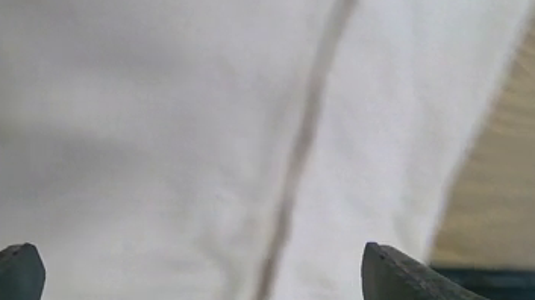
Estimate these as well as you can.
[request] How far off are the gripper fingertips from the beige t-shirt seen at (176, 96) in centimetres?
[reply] 7.5
